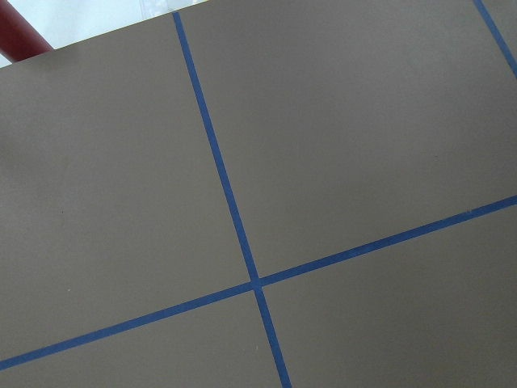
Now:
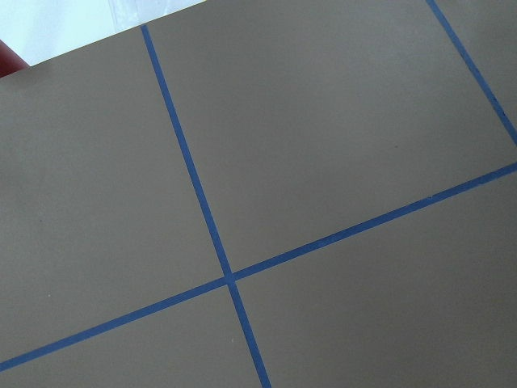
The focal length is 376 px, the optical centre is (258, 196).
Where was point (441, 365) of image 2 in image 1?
out of view
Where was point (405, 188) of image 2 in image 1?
[443, 201]
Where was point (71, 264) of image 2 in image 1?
[92, 259]
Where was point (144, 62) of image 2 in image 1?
[174, 51]
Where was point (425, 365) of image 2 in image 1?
[454, 385]
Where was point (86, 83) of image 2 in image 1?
[113, 70]
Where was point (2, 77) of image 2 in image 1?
[26, 58]
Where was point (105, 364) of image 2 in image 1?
[124, 364]
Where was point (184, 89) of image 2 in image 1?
[216, 82]
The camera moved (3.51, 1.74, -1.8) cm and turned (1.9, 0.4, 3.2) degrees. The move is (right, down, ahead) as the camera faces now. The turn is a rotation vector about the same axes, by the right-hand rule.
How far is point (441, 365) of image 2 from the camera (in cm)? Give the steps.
In image 1: out of view, so can't triangulate
Estimated depth ~ 40.8 cm
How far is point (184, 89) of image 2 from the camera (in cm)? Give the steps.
In image 1: (216, 82)
Lens distortion: small
Without the rotation = (216, 82) rotated by (-1.9, -0.4, -3.2) degrees = (208, 98)
Disparity in x = 208 - 184 = 24 px
Pixels from centre = 208 - 258 = -50 px
Depth = (focal length * move right - pixels from centre * move ahead) / disparity = (376 * 3.51 - (-50) * (-1.8)) / 24 = (1319.76 - 90) / 24 = 1229.76 / 24 = 51.2 cm
